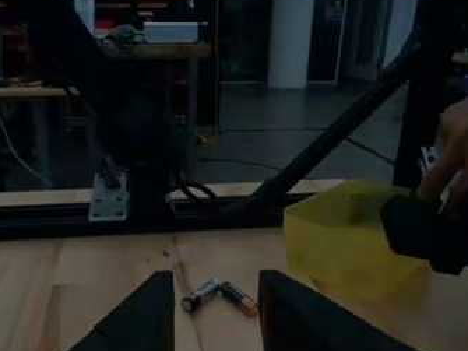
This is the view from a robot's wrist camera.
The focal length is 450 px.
Query: In camera terms, does the TCP go up or down to point at the small battery located at (x=204, y=292)?
Result: down
Query: Along the approach direction, how far is the small battery located at (x=204, y=292) past the fingertips, in cm?
Result: 29.5
Query: Measure the sideways offset of the yellow bin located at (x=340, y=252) from the jaws. (in cm) Positive means left.
Result: -15.5
